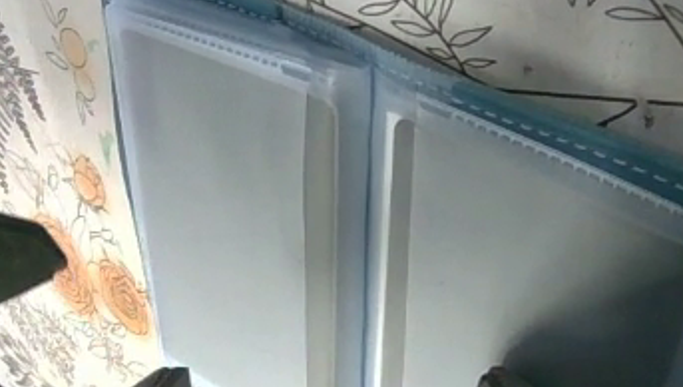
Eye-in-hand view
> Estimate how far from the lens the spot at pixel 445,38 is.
~5.4 inches
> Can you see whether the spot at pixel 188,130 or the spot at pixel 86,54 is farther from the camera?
the spot at pixel 86,54
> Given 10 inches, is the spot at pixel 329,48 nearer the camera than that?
yes
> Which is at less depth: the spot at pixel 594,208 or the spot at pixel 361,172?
the spot at pixel 594,208
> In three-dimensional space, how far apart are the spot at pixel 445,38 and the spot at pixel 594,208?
~1.4 inches
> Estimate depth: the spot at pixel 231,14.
~6.7 inches
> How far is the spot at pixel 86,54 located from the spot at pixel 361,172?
~4.1 inches
